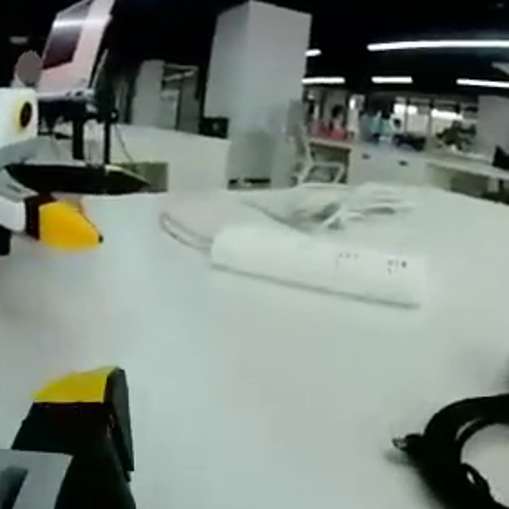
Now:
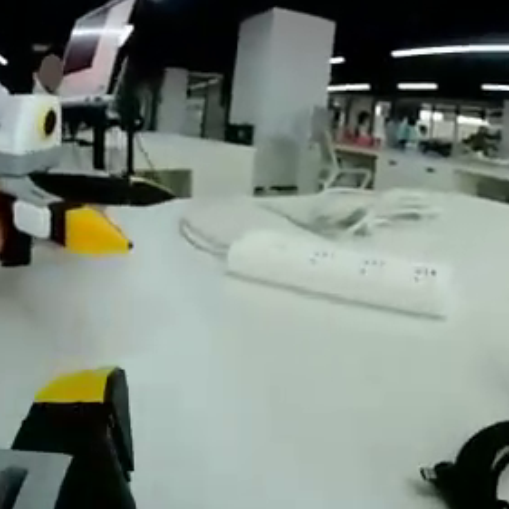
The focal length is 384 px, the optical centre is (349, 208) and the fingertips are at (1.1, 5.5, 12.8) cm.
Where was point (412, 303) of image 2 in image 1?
[386, 293]
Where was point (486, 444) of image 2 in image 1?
[451, 418]
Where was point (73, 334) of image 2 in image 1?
[54, 330]
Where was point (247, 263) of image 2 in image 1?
[229, 257]
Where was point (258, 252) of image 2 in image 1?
[239, 246]
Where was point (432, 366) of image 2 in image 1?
[404, 351]
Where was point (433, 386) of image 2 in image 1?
[405, 368]
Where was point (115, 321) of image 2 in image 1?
[97, 317]
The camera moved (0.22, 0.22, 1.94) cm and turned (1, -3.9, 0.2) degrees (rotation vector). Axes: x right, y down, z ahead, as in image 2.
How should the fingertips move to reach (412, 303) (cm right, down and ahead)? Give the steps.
Match in image 1: (386, 293)
Lens distortion: small
Corrected for the turn = (386, 293) rotated by (-1, 3.9, -0.2) degrees = (413, 301)
Shift in y = 301 − 303 = -2 px, too small to triangulate
Estimated depth ≈ 29.6 cm
Right of the camera ≈ 5.0 cm
Down from the camera ≈ 7.5 cm
From the fingertips = (right, down, depth) − fingertips = (5.0, 7.5, 29.6) − (1.1, 5.5, 12.8) = (3.9, 2.0, 16.8) cm
Between the fingers? no
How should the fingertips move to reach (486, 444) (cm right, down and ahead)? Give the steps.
Match in image 1: (451, 418)
Lens distortion: too large to triangulate
Estimated depth ≈ 13.8 cm
Right of the camera ≈ 6.0 cm
Down from the camera ≈ 10.4 cm
From the fingertips = (right, down, depth) − fingertips = (6.0, 10.4, 13.8) − (1.1, 5.5, 12.8) = (4.9, 4.9, 1.0) cm
Between the fingers? no
